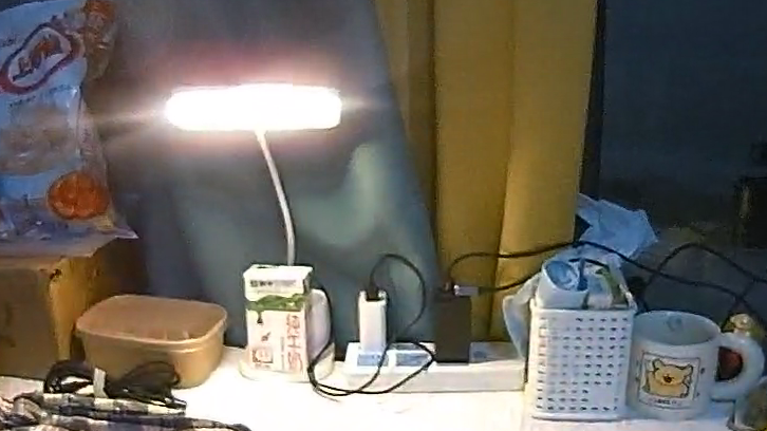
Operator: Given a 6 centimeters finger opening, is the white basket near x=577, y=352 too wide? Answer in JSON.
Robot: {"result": true}
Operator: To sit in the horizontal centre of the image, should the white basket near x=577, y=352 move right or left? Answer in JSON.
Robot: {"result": "left"}
